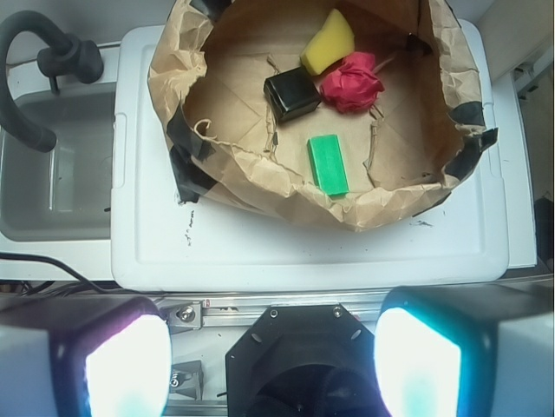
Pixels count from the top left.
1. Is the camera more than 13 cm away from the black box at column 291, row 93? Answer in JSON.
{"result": true}
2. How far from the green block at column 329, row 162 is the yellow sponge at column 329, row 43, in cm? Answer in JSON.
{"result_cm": 11.9}
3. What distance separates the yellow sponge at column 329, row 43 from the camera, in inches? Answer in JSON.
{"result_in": 10.9}
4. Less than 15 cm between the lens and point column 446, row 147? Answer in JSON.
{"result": false}
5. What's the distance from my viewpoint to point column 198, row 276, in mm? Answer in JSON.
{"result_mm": 288}
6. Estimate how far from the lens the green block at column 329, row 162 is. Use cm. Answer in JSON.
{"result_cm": 28.5}
